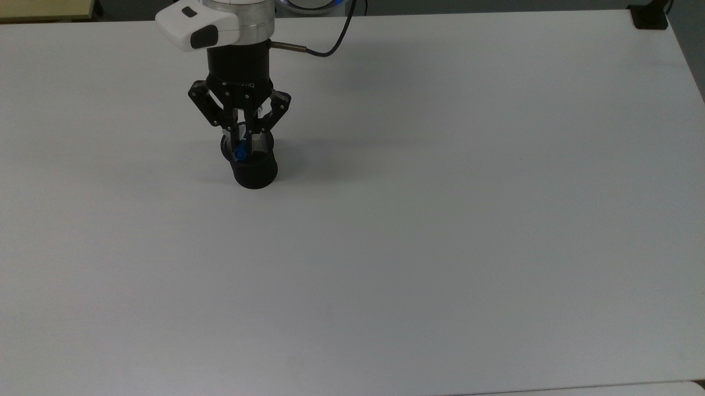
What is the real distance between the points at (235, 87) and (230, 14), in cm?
11.9
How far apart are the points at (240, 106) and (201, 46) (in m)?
0.126
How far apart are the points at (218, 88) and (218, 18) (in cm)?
12.3
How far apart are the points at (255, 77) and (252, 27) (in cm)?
6.8
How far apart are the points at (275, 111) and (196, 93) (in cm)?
10.3
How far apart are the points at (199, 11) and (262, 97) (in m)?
0.137
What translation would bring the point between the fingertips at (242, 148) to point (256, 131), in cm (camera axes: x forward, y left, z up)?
-3.2, -2.7, 2.0
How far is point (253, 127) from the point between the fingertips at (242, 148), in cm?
5.4
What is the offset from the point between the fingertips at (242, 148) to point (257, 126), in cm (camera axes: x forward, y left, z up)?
-3.7, -2.9, 2.7
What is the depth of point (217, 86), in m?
0.628
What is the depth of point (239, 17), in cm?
53.2
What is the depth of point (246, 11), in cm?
52.9
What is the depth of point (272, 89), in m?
0.639
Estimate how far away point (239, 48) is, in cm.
57.2
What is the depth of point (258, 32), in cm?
55.4
